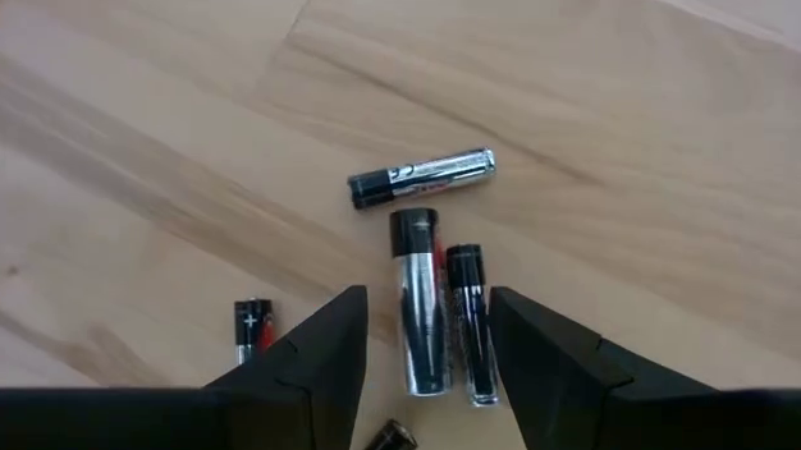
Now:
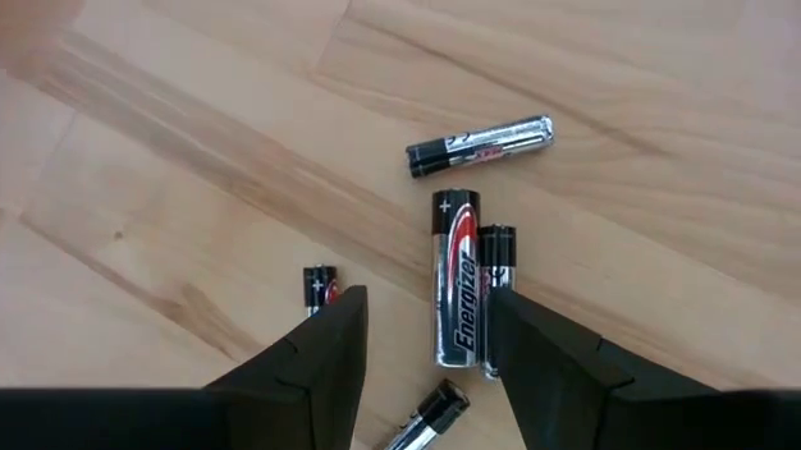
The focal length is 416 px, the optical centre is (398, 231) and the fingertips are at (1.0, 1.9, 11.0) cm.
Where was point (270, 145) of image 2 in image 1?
[200, 170]
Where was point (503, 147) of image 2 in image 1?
[446, 179]
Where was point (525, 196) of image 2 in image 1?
[469, 227]
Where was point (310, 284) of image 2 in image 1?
[242, 319]
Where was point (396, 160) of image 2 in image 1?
[337, 190]
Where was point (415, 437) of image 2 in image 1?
out of view
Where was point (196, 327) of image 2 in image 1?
[106, 378]
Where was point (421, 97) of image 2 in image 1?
[363, 127]
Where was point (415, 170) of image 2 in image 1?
[358, 202]
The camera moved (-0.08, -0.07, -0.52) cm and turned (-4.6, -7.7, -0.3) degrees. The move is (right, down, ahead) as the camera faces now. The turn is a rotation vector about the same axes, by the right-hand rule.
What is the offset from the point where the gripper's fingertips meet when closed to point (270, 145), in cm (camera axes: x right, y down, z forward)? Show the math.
Match in image 1: (200, 170)
Lens distortion: small
Corrected for the turn = (200, 170) rotated by (4.6, 7.7, 0.3) degrees = (263, 139)
Parallax in x = 263 − 270 = -7 px, too small to triangulate
Estimated depth ≈ 14.2 cm
Right of the camera = (x − centre x) × depth ÷ focal length = (270 − 398) × 14.2 ÷ 416 = -4.4 cm
Down from the camera = (y − centre y) × depth ÷ focal length = (145 − 231) × 14.2 ÷ 416 = -2.9 cm
Offset = (right, down, depth) − fingertips = (-4.4, -2.9, 14.2) − (1.0, 1.9, 11.0) = (-5.4, -4.8, 3.2) cm
Would the fingertips close on that exact spot? no
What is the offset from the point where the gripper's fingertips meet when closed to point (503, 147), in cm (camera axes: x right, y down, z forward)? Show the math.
Match in image 1: (446, 179)
Lens distortion: small
Corrected for the turn = (446, 179) rotated by (4.6, 7.7, 0.3) degrees = (505, 143)
Parallax in y = 143 − 147 = -4 px, too small to triangulate
Estimated depth ≈ 12.2 cm
Right of the camera = (x − centre x) × depth ÷ focal length = (503 − 398) × 12.2 ÷ 416 = 3.1 cm
Down from the camera = (y − centre y) × depth ÷ focal length = (147 − 231) × 12.2 ÷ 416 = -2.5 cm
Offset = (right, down, depth) − fingertips = (3.1, -2.5, 12.2) − (1.0, 1.9, 11.0) = (2.1, -4.4, 1.2) cm
Would the fingertips close on that exact spot? no
